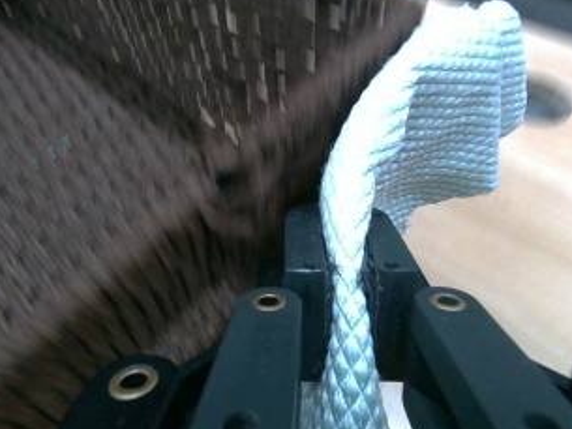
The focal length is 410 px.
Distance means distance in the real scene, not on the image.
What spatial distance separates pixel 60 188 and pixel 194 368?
199mm

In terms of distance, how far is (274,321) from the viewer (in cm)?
6.6

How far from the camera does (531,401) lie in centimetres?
4.9

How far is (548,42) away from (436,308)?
337 mm

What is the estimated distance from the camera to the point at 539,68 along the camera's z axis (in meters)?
0.292

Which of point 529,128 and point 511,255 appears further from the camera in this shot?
point 529,128

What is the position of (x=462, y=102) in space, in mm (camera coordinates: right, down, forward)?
(45, -29, 101)

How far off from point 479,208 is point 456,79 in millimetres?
145

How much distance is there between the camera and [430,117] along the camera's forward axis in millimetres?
102

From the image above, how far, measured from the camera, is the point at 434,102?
0.098 meters

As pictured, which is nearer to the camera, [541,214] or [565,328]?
[565,328]

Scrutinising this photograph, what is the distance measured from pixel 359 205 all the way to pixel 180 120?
19.1cm

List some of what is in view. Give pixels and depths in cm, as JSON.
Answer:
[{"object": "basket wall", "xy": [89, 175], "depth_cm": 23.2}]

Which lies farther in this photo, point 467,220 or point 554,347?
point 467,220

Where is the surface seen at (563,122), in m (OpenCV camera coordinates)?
(0.180, -0.060, 0.257)

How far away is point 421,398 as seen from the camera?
0.229 feet

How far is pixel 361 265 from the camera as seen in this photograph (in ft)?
0.277

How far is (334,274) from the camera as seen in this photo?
84mm
